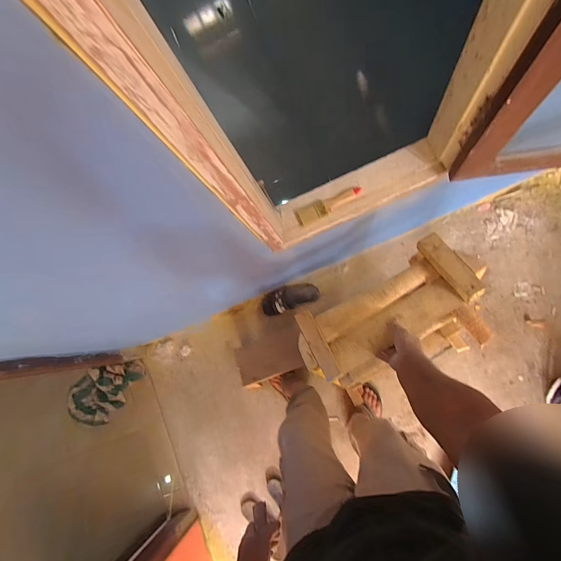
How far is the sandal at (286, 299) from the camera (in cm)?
136.7
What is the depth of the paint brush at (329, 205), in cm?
84.6
